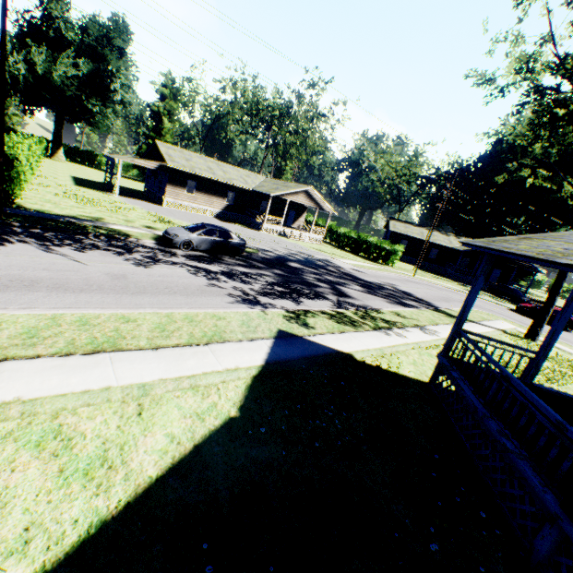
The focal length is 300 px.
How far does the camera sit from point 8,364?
5.34 m

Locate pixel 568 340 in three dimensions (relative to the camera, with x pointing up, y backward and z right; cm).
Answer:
(-425, -2328, 2207)

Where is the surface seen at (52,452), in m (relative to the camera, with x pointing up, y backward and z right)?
(-2.35, -4.17, -3.32)

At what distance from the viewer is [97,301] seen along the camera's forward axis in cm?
862

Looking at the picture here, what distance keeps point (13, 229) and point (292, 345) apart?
511 inches

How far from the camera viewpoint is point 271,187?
36.4 meters

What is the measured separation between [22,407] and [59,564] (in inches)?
98.9

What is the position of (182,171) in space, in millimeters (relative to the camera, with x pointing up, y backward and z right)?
(12617, -32094, -11395)

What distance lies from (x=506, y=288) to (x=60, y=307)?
47.0 metres

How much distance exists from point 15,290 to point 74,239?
6343 mm

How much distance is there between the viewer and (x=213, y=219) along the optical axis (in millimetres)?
34498

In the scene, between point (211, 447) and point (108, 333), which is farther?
point (108, 333)

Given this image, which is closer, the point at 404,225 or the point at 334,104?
the point at 404,225

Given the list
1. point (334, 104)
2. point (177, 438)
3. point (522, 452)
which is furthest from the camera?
point (334, 104)

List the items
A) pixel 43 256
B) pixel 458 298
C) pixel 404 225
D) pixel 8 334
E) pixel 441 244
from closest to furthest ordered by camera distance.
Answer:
pixel 8 334 → pixel 43 256 → pixel 458 298 → pixel 441 244 → pixel 404 225

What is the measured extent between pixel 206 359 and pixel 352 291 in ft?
44.0

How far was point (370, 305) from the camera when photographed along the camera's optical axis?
16.7m

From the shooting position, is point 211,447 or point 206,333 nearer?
point 211,447

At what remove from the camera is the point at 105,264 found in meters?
11.5

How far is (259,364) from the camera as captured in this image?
7660 mm

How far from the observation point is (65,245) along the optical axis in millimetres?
12260

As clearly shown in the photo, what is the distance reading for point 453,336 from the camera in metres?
8.88

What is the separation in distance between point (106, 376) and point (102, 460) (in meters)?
1.84
